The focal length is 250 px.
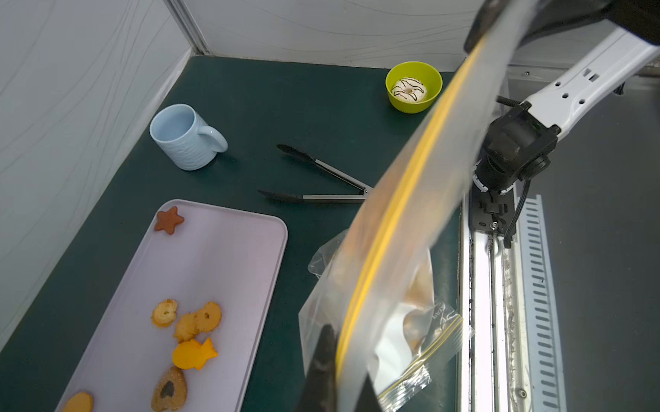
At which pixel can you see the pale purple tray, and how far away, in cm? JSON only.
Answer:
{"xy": [233, 252], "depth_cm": 45.9}

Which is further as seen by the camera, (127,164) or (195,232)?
(127,164)

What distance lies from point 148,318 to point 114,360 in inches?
2.64

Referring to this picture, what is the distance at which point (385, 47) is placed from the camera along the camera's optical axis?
23.58 inches

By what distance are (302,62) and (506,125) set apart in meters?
0.488

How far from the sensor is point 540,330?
1.186ft

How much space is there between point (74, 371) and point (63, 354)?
3.9 centimetres

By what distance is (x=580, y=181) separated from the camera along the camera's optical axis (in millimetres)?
435

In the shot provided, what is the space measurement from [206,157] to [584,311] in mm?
687

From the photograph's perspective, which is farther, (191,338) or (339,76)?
(339,76)

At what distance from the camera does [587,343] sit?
34.9cm

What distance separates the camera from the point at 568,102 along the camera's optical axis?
313 mm

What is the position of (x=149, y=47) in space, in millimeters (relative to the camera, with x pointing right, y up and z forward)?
(-432, 357, 611)

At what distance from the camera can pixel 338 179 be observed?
1.614 ft

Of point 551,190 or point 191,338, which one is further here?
point 551,190

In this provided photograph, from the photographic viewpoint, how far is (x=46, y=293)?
474 millimetres

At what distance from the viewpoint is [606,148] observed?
45.2 cm

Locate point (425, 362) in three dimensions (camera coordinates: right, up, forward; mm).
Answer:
(137, -207, 365)
